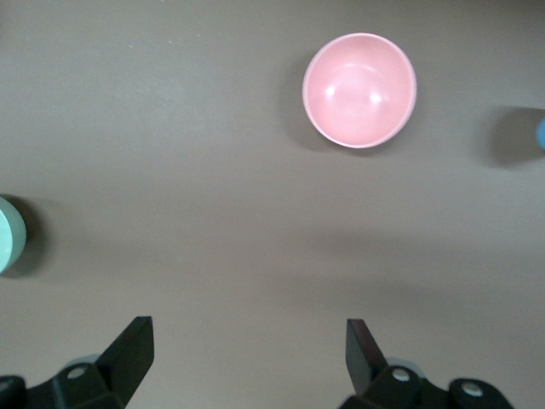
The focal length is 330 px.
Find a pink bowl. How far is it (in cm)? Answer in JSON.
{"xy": [359, 89], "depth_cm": 44.3}
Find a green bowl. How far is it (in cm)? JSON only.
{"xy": [11, 235], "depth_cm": 46.1}
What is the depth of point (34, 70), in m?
0.477
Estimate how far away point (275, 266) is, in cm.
49.6
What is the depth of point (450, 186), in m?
0.464
